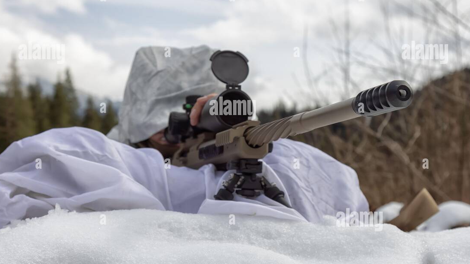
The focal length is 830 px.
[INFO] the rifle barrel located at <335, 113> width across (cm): 2.3
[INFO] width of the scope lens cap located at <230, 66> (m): 0.056
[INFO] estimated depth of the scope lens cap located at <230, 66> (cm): 136.8
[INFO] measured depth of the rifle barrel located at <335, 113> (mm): 1100
